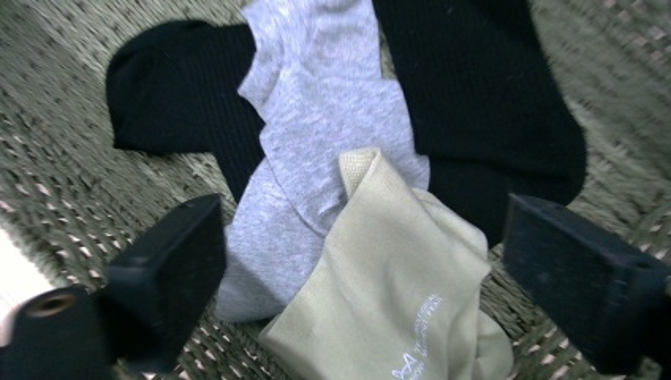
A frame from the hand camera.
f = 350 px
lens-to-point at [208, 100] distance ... 18 cm
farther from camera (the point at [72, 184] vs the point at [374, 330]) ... The point at [72, 184]
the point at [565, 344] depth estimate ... 15 cm
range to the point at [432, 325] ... 15 cm
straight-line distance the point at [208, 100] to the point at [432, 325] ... 16 cm
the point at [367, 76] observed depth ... 18 cm
